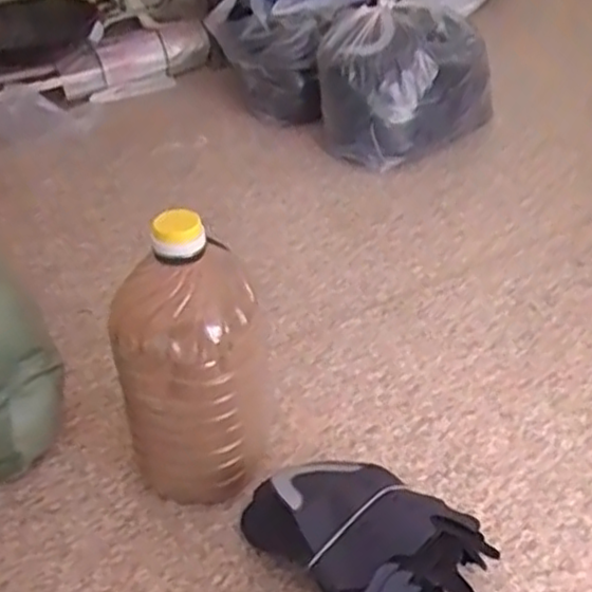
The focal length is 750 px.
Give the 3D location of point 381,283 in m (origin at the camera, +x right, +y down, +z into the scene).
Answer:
(0.146, -0.021, 1.289)

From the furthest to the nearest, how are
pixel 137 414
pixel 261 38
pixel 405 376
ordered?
pixel 261 38
pixel 405 376
pixel 137 414

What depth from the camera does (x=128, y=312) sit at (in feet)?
2.660

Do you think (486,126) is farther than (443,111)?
Yes

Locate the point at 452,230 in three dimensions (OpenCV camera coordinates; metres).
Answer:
(0.289, -0.119, 1.389)

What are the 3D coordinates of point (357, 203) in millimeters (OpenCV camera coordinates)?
(117, -174, 1425)

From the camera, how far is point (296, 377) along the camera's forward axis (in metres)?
1.140

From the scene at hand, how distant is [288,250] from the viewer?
133.8 centimetres

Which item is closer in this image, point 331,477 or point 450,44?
point 331,477

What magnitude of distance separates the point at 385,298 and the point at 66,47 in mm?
807

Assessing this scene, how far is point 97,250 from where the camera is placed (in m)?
1.318

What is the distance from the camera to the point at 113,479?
1011mm

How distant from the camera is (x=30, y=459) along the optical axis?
3.317 ft

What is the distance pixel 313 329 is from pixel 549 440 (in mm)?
395

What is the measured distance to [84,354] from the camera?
116.1 centimetres

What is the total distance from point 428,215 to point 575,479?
0.588 m

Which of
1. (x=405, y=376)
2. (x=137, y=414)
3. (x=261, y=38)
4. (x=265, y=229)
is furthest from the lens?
(x=261, y=38)

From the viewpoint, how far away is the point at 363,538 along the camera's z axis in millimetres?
847

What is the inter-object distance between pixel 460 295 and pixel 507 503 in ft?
1.307

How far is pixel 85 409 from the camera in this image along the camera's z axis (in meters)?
1.085

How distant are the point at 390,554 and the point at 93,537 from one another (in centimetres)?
39.3

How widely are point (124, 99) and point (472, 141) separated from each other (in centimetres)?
74.3
